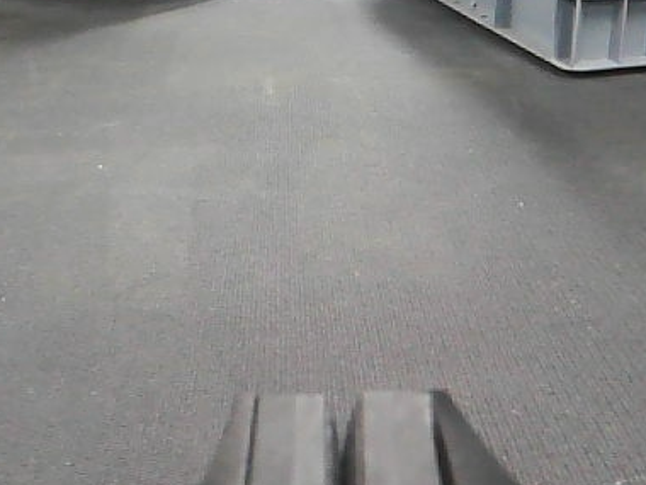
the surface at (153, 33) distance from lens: 0.99 metres
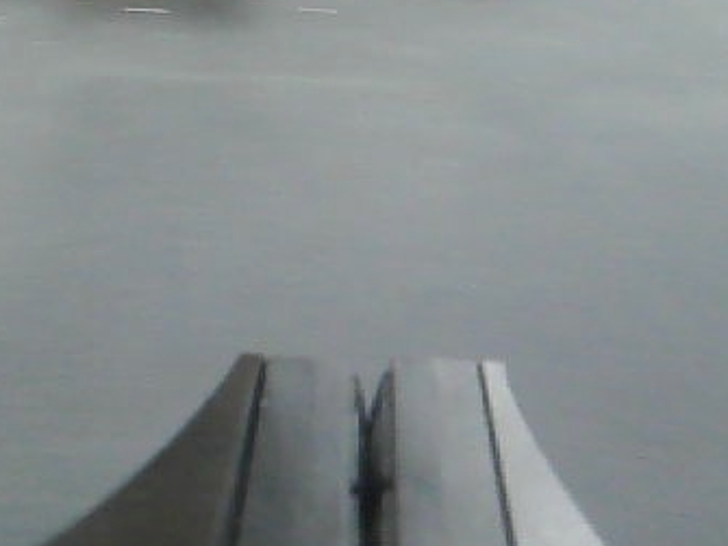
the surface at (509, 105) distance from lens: 0.69 metres
